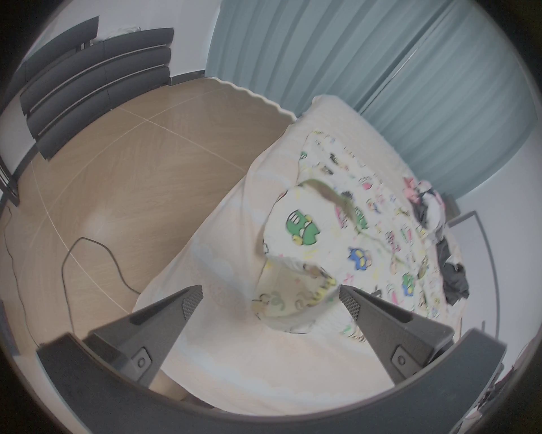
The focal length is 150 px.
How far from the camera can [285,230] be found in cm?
17.0

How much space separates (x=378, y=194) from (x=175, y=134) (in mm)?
1010

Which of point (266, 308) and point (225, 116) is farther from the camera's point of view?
point (225, 116)

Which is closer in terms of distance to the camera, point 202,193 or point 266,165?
point 266,165

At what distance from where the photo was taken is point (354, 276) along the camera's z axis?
0.587 feet

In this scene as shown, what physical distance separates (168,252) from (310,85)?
160.9cm

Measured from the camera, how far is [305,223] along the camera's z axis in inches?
7.27

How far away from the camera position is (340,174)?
290mm

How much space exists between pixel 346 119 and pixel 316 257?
780 millimetres

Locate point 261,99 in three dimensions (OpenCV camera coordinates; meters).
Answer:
(-0.093, -1.226, 1.276)

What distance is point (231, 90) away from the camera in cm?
118.0

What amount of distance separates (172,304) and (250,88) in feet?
5.984

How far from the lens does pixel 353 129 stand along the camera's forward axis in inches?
22.01

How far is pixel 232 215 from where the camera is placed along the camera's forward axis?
176 millimetres

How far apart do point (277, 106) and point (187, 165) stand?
1.200 meters

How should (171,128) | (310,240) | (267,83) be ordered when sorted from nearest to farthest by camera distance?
(310,240), (171,128), (267,83)

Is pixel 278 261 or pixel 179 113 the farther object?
pixel 179 113

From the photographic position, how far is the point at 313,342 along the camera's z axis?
12.3 centimetres

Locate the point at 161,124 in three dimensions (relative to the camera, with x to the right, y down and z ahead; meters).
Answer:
(-0.679, -0.578, 0.686)

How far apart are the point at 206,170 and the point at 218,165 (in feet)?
0.229

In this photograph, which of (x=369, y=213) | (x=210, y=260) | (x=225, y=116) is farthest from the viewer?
(x=225, y=116)

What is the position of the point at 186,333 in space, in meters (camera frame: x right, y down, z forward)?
(-0.075, 0.103, 0.097)

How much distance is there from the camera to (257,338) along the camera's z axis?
0.365 feet
